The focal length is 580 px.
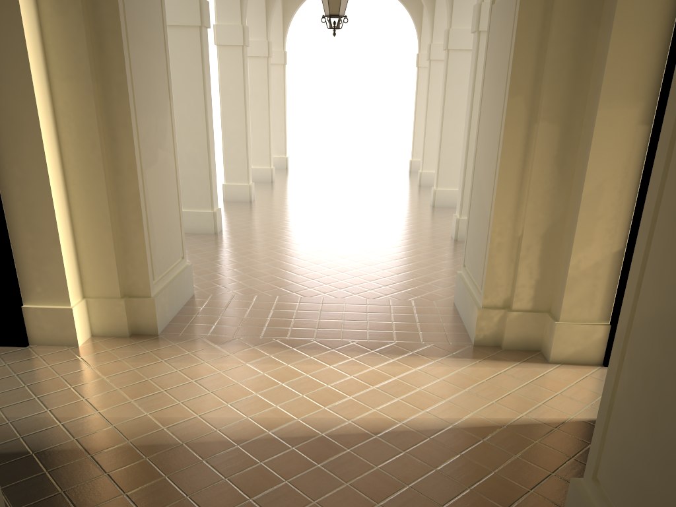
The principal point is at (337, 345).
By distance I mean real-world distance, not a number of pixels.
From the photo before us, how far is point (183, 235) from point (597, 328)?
5.02m

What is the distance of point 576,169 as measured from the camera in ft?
18.1

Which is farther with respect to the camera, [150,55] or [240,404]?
[150,55]

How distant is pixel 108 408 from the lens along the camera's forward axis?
493 cm

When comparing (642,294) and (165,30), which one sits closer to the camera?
(642,294)

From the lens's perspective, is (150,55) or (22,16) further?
(150,55)

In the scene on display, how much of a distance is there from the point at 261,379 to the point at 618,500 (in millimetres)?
3382

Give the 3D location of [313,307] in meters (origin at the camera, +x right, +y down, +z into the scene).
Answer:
(-0.32, -0.49, 7.41)

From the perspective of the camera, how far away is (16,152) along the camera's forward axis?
5.40 m

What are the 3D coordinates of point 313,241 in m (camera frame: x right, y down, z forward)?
(-0.46, -1.94, 10.79)

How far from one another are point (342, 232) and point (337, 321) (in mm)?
5089

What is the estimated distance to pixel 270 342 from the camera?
6.33m

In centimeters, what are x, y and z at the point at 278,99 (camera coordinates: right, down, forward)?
(-214, -892, 2094)

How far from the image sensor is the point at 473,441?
180 inches

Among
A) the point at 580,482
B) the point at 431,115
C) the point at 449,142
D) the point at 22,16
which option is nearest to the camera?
the point at 580,482

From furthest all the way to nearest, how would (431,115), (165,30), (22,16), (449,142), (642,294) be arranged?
(431,115), (449,142), (165,30), (22,16), (642,294)

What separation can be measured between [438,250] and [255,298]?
4103 mm

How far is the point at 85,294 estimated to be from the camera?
6.25 m

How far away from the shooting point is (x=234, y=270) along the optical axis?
8.93 m

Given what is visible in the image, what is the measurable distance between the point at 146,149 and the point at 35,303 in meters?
1.97

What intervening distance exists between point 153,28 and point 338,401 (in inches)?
175

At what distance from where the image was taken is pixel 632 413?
2814 mm

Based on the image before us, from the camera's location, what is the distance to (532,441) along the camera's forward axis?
457 centimetres
